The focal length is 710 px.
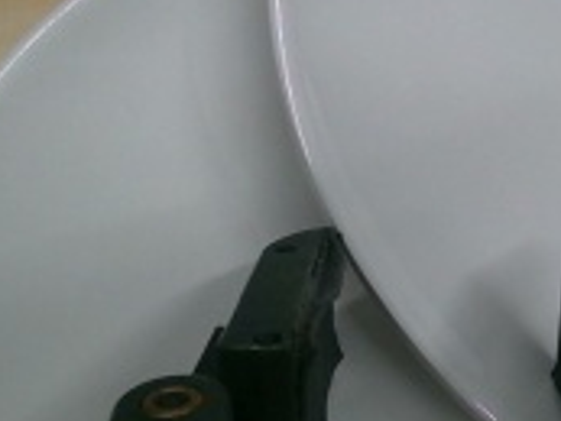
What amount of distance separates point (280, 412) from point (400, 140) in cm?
5.2

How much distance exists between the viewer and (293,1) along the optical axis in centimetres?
10.9

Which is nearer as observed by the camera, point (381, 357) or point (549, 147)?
point (381, 357)

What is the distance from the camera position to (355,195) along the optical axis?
0.100 m

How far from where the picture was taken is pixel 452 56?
123 millimetres

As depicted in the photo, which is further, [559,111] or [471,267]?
[559,111]

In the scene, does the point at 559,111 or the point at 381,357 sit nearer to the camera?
the point at 381,357

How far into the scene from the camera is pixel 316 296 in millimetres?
82

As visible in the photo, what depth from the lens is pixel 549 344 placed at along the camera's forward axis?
0.313ft

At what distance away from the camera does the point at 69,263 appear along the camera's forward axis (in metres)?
0.096

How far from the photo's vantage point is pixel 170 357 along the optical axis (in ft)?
0.321

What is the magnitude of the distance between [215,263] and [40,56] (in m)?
0.037

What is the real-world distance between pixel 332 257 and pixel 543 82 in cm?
6.2

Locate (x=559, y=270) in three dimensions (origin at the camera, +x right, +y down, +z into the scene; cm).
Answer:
(4.4, 0.9, 10.5)

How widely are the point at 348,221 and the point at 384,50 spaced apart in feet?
0.113

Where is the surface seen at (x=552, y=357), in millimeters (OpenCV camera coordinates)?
(38, 21, 94)

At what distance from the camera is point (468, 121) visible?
117 mm

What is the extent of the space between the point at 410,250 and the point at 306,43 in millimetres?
35

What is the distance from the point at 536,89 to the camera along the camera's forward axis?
4.97 inches

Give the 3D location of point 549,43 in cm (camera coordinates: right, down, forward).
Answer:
(5.2, -3.3, 13.3)

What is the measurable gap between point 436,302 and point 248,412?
0.114 feet
